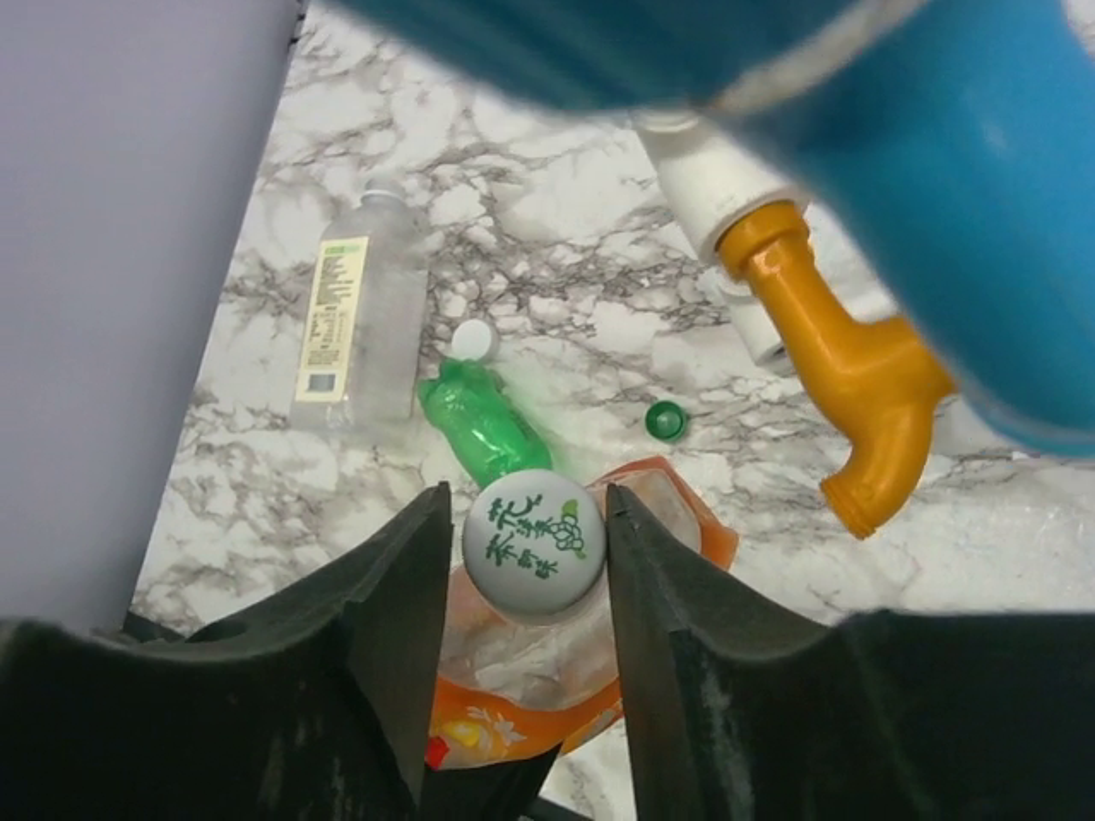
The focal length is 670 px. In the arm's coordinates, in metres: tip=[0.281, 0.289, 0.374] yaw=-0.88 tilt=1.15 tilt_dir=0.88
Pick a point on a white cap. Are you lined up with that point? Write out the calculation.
White cap: at (534, 529)
Spot straight below the gripper: (526, 503)
Offset right in the picture ≈ 0.008 m
Offset up in the picture ≈ -0.007 m
Picture right, in the arm's axes = (cos(yaw), sin(yaw)) = (cos(-0.88), sin(-0.88)) = (0.637, -0.771)
Picture up, in the arm's axes = (-sin(yaw), cos(yaw)) = (0.771, 0.637)
Move = offset right × picture right + offset up × picture up = 0.008 × (0.637, -0.771) + (-0.007) × (0.771, 0.637) = (0.000, -0.011) m
Target = tip + move = (0.281, 0.289) + (0.000, -0.011) = (0.281, 0.278) m
Length of the move = √(0.000² + (-0.011)²) = 0.011 m
Lined up (within 0.02 m)? 0.011 < 0.02, so yes
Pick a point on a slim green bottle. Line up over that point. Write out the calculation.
Slim green bottle: at (491, 440)
Spot straight below the gripper: (526, 503)
Offset right in the picture ≈ -0.171 m
Offset up in the picture ≈ 0.085 m
Picture right, in the arm's axes = (cos(yaw), sin(yaw)) = (cos(-0.88), sin(-0.88)) = (0.637, -0.771)
Picture up, in the arm's axes = (-sin(yaw), cos(yaw)) = (0.771, 0.637)
Move = offset right × picture right + offset up × picture up = -0.171 × (0.637, -0.771) + 0.085 × (0.771, 0.637) = (-0.043, 0.186) m
Target = tip + move = (0.281, 0.289) + (-0.043, 0.186) = (0.238, 0.475) m
Length of the move = √((-0.043)² + 0.186²) = 0.191 m
Lined up before the move (within 0.02 m)? 0.191 ≥ 0.02, so no
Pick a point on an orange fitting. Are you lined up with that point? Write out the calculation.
Orange fitting: at (873, 377)
Spot straight below the gripper: (526, 503)
Offset right in the picture ≈ 0.076 m
Offset up in the picture ≈ 0.036 m
Picture right, in the arm's axes = (cos(yaw), sin(yaw)) = (cos(-0.88), sin(-0.88)) = (0.637, -0.771)
Picture up, in the arm's axes = (-sin(yaw), cos(yaw)) = (0.771, 0.637)
Move = offset right × picture right + offset up × picture up = 0.076 × (0.637, -0.771) + 0.036 × (0.771, 0.637) = (0.076, -0.036) m
Target = tip + move = (0.281, 0.289) + (0.076, -0.036) = (0.357, 0.253) m
Length of the move = √(0.076² + (-0.036)²) = 0.084 m
Lined up (within 0.02 m)? 0.084 ≥ 0.02, so no
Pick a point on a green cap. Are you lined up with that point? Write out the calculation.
Green cap: at (668, 419)
Spot straight below the gripper: (526, 503)
Offset right in the picture ≈ -0.047 m (as if seen from straight overhead; perspective puts the point's pixel right of the landing spot)
Offset up in the picture ≈ 0.099 m
Picture right, in the arm's axes = (cos(yaw), sin(yaw)) = (cos(-0.88), sin(-0.88)) = (0.637, -0.771)
Picture up, in the arm's axes = (-sin(yaw), cos(yaw)) = (0.771, 0.637)
Move = offset right × picture right + offset up × picture up = -0.047 × (0.637, -0.771) + 0.099 × (0.771, 0.637) = (0.046, 0.099) m
Target = tip + move = (0.281, 0.289) + (0.046, 0.099) = (0.327, 0.388) m
Length of the move = √(0.046² + 0.099²) = 0.109 m
Lined up (within 0.02 m)? 0.109 ≥ 0.02, so no
